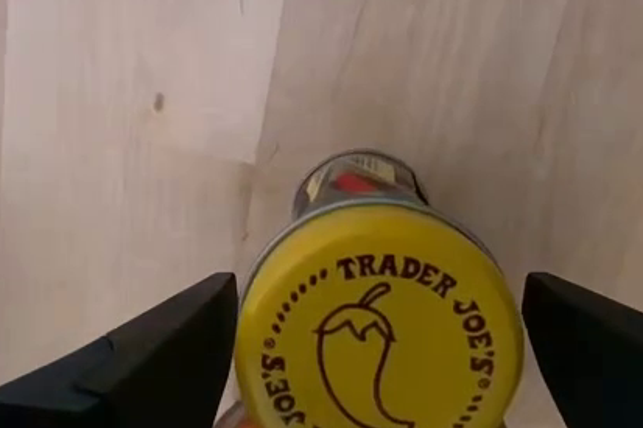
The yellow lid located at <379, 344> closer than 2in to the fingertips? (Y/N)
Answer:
Y
